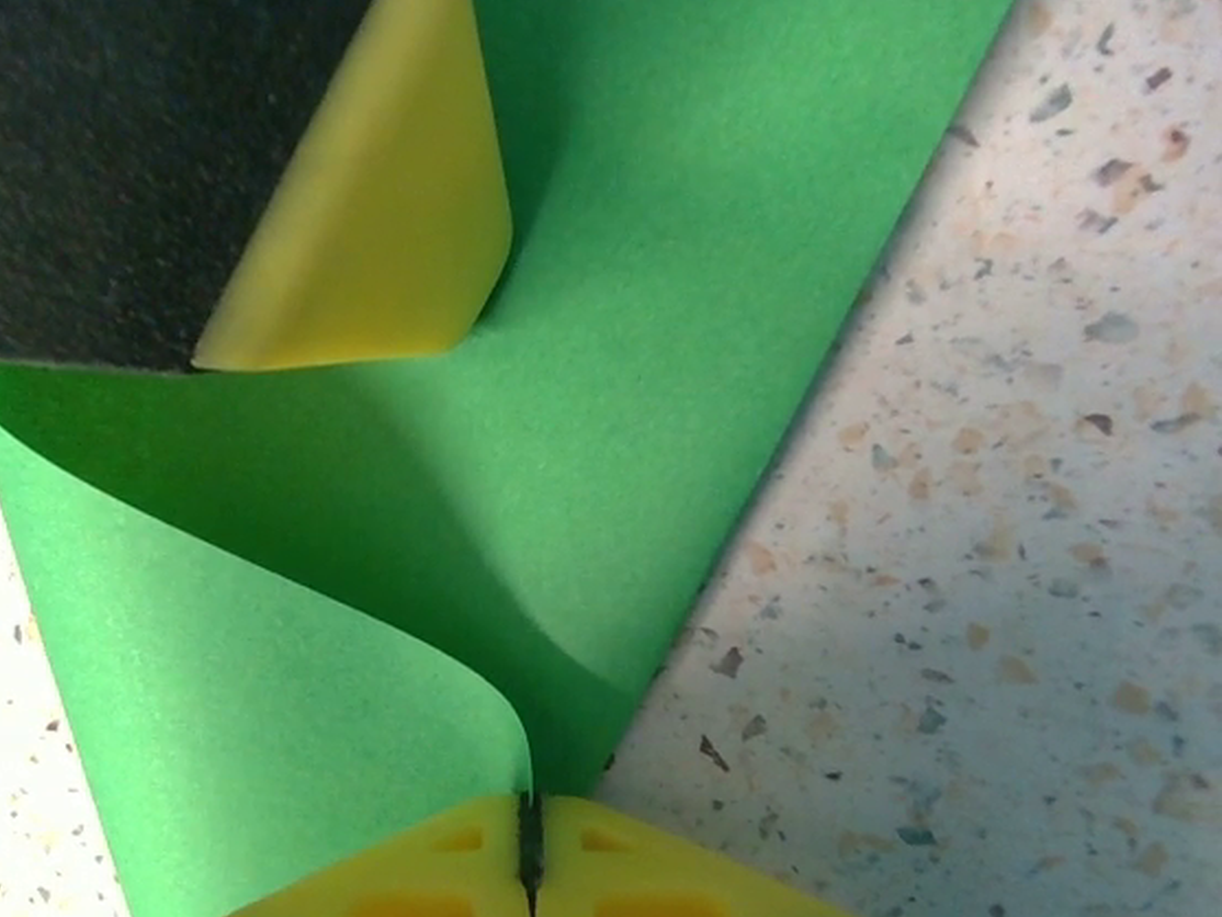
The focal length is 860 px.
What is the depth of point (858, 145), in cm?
7.9
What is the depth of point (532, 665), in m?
0.096
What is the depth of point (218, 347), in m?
0.062
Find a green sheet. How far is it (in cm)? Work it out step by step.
Position in the image: (297, 575)
Edges: (74, 722), (973, 71)
Apparent span = √((973 − 74)² + (722 − 71)²) = 1110 px
Real span ≈ 12.6 cm
Distance from the camera = focal length × real span ÷ apparent span = 860 × 12.6 ÷ 1110 = 9.8 cm
